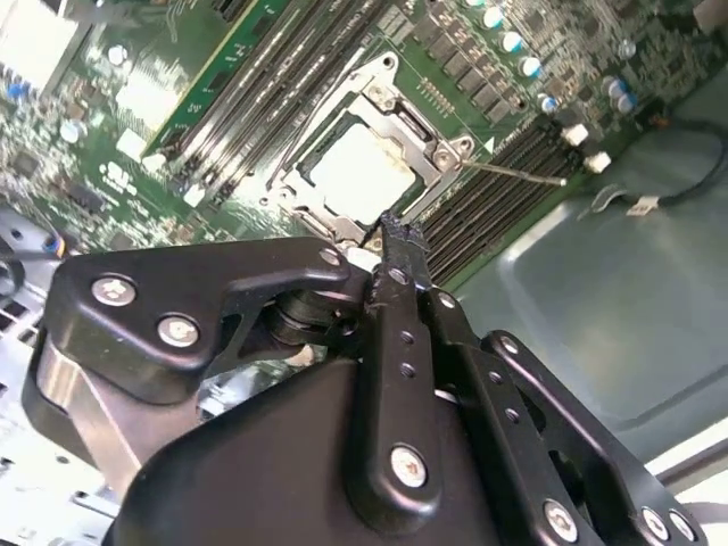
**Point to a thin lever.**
(514, 173)

